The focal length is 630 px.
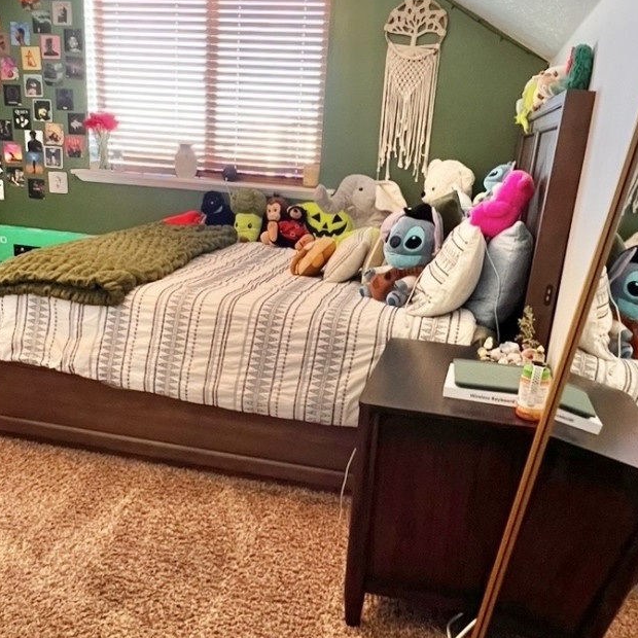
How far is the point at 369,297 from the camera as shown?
2500 millimetres

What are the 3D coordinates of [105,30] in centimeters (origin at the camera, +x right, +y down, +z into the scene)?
(-135, -180, 401)

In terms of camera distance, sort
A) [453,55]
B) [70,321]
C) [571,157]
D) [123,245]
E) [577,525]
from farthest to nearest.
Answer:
[453,55] > [123,245] > [70,321] > [571,157] > [577,525]

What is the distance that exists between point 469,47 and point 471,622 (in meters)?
3.12

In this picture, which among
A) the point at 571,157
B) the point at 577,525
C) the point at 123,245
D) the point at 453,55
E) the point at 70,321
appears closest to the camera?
the point at 577,525

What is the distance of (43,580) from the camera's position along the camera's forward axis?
1724mm

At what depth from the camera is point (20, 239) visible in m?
4.23

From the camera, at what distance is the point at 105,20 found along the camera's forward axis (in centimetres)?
401

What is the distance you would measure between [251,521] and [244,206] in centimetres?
220

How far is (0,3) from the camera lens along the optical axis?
404cm

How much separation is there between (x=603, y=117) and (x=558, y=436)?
0.97 meters

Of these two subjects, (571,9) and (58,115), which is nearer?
(571,9)

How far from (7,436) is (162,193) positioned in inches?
83.2

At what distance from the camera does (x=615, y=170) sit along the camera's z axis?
58.7 inches

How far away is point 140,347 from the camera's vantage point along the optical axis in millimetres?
2283

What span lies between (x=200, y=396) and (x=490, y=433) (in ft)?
3.84

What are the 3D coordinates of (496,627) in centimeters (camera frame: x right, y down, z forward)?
(39, 68, 135)

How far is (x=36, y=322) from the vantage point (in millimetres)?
2351

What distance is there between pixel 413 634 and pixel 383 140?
2.91 metres

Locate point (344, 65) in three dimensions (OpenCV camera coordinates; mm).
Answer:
(142, -1482, 3793)

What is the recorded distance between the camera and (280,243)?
12.2 feet

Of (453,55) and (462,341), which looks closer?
(462,341)

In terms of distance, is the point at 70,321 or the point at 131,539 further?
the point at 70,321
